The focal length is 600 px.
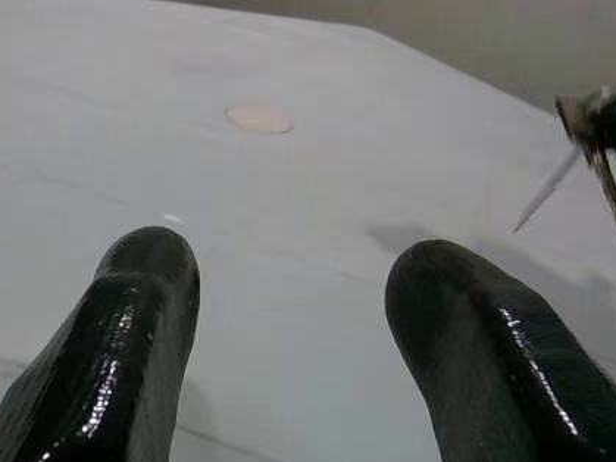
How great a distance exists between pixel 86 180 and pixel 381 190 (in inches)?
6.90

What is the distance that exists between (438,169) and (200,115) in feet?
0.56

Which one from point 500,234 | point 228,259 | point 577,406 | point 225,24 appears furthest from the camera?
point 225,24

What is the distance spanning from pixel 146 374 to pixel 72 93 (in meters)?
0.36

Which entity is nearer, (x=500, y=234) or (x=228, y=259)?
(x=228, y=259)

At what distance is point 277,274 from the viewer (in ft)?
0.84

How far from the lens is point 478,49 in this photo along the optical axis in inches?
35.38

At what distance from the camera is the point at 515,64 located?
2.877 ft

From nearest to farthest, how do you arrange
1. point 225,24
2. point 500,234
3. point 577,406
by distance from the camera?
point 577,406 → point 500,234 → point 225,24

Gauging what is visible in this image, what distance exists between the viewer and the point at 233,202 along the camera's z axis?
305 millimetres

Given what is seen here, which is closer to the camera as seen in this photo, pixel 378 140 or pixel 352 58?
pixel 378 140

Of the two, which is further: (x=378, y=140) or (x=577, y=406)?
(x=378, y=140)

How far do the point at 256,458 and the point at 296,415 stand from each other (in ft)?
0.07

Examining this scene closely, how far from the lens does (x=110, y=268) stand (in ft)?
0.26

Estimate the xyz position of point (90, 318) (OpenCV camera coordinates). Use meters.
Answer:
(-0.025, 0.010, 0.067)

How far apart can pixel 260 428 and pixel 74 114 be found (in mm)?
249

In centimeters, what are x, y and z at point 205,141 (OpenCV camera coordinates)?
(-6.4, -5.6, 36.5)

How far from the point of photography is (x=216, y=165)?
1.113 ft

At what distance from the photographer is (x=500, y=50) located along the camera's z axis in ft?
2.90

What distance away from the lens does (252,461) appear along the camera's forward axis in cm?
17.0

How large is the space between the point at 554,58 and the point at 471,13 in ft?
0.45

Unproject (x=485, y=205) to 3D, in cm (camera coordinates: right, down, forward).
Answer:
(11.2, -1.7, 38.7)

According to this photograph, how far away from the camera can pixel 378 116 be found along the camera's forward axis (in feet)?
1.64
